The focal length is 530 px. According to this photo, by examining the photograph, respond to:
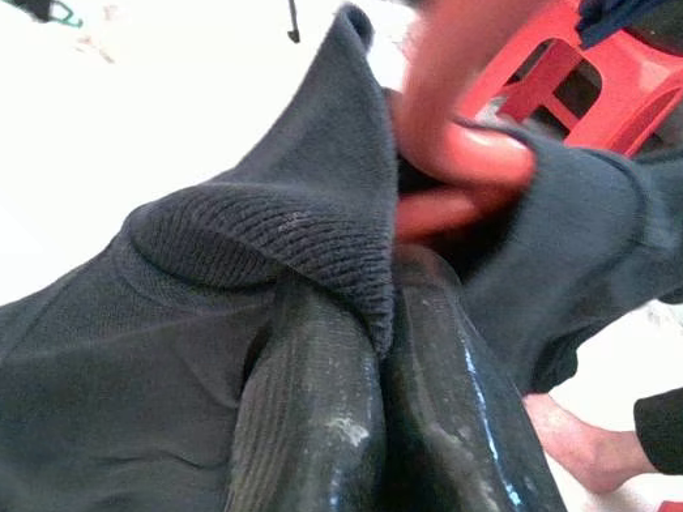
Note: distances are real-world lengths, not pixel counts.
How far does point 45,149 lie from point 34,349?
84.5cm

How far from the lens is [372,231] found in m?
0.068

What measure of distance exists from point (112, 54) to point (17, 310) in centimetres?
100.9

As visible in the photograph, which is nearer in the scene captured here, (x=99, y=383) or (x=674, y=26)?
(x=99, y=383)

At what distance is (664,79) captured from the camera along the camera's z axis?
872 mm

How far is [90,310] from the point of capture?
0.113 metres

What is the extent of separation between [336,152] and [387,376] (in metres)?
0.037

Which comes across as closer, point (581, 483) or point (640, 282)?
point (640, 282)

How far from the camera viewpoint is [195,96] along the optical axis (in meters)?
0.998

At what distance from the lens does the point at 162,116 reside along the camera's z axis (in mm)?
948

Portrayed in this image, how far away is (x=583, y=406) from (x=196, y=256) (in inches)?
40.79

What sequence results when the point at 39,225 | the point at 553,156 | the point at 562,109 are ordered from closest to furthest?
the point at 553,156
the point at 39,225
the point at 562,109

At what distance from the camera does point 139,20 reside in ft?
3.481

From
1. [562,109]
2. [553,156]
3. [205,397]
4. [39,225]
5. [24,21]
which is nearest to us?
[553,156]

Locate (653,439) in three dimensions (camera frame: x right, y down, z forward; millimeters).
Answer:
(439, 258, 763)

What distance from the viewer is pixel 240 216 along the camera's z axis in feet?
0.249

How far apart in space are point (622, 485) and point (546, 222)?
39.88 inches

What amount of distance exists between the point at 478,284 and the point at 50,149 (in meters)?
0.919

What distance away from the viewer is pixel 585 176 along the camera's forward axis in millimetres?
93

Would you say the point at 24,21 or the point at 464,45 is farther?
the point at 24,21

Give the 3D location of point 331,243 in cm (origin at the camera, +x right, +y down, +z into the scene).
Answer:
(-0.1, -0.2, 6.6)

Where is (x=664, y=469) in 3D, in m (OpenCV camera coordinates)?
(0.456, 0.301, 0.769)

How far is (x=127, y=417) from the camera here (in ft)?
0.420
